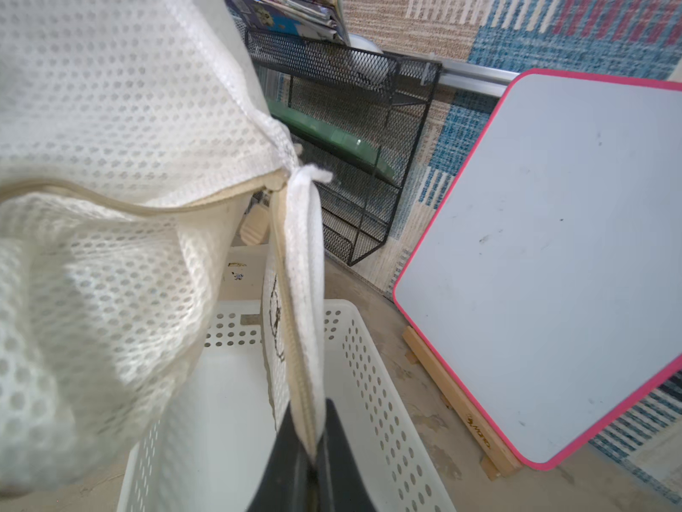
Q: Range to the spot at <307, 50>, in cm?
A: 43.0 centimeters
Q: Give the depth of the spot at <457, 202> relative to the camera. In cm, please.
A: 43.5 centimeters
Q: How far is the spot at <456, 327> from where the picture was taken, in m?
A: 0.416 meters
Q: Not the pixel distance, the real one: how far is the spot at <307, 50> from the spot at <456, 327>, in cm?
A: 43.4 centimeters
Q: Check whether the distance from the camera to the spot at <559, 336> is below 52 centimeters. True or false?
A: true
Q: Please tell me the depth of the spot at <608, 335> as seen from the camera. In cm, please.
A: 29.7 centimeters
